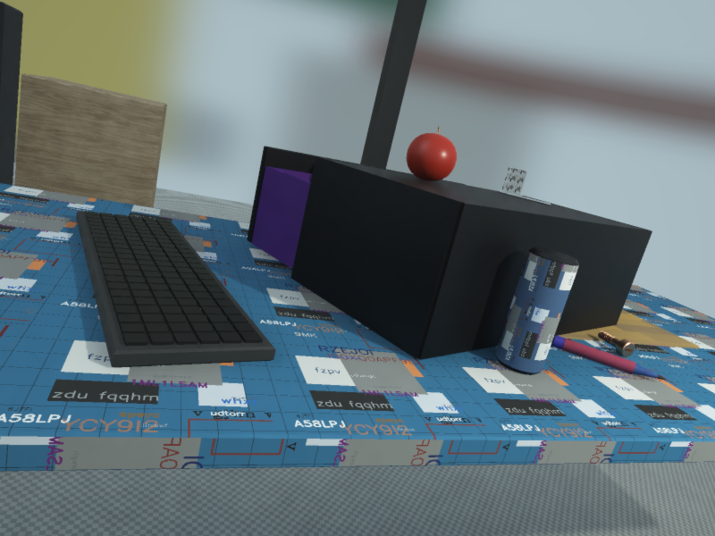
### So how far is the marker at 601,357 from the keyboard at 162,297? Tell me briefly.
Roughly 52.9cm in a straight line.

### So how far is the spot at 258,295 from the can at 535,310? Tell me briefly.
Roughly 31.2cm in a straight line.

### So how far is the spot at 169,259 from the spot at 98,92? Tell me briefly.
Roughly 154.5cm in a straight line.

### So how far is the spot at 111,255 from the spot at 12,520? Tell me briefly.
Roughly 82.7cm in a straight line.

